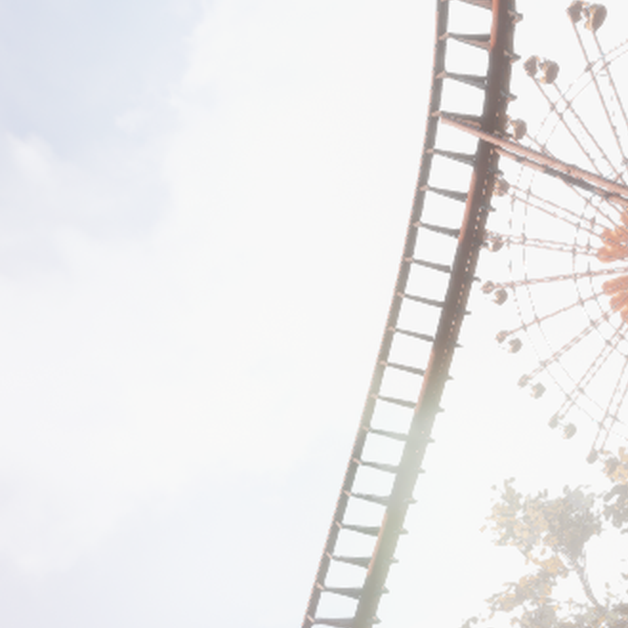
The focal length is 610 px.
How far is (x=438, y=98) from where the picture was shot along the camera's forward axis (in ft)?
52.0

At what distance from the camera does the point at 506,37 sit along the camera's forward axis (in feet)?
54.6

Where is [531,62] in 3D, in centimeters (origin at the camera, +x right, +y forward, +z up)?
(1926, 5598, 2109)

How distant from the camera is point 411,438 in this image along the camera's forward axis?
1543 cm

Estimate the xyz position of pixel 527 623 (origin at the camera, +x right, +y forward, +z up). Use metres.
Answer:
(23.21, 59.11, -33.48)

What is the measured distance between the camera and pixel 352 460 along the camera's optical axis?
15778mm

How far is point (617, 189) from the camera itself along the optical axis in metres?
11.6

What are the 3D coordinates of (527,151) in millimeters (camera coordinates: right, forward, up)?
(4617, 13366, 3300)

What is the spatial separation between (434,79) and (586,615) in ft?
195

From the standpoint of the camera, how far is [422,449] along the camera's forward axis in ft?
55.0

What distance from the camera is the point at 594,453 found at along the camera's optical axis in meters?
58.2

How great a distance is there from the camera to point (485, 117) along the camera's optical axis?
50.5 feet

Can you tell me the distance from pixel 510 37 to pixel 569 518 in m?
60.0

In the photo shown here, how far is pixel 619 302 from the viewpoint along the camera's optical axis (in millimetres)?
51197
